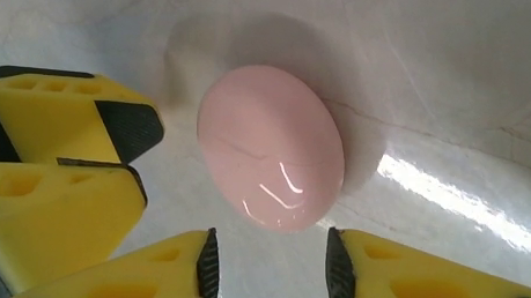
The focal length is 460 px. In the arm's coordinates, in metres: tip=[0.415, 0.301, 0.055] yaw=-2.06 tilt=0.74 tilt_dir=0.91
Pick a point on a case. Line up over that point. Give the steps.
Case: at (272, 146)
Where the gripper would land: (374, 172)
Gap right in the picture: about -0.019 m
Gap up in the picture: about 0.009 m
Picture right, in the arm's axes = (cos(yaw), sin(yaw)) = (cos(-2.06), sin(-2.06)) = (-0.470, -0.883)
Picture up, in the arm's axes = (-sin(yaw), cos(yaw)) = (0.883, -0.470)
Move = gap right * picture right + gap up * picture up = -0.019 * (-0.470, -0.883) + 0.009 * (0.883, -0.470) = (0.017, 0.013) m
New position = tip + move = (0.415, 0.301) + (0.017, 0.013) = (0.432, 0.314) m
Length of the move = sqrt(0.017^2 + 0.013^2) = 0.021 m
Lined up before moving (within 0.02 m)? 0.021 >= 0.02, so no
